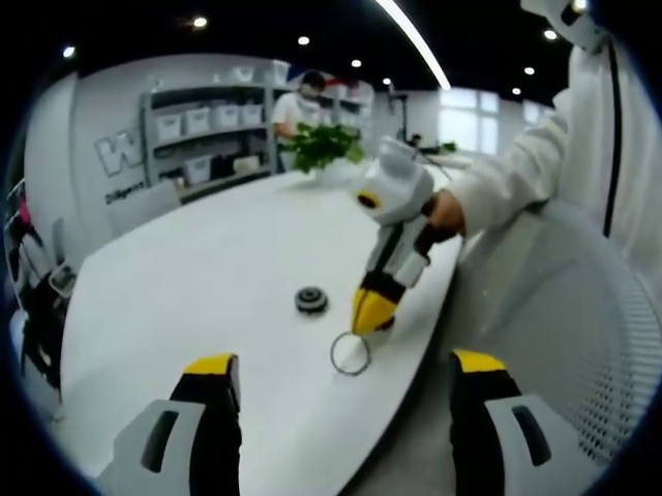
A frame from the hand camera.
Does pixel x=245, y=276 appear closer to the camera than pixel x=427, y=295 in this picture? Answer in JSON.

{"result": false}

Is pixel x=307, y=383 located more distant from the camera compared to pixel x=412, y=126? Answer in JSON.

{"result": false}

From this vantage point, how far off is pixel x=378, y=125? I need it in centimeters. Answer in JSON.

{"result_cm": 452.4}

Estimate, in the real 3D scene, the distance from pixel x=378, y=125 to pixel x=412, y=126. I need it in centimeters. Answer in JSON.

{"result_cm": 81.6}

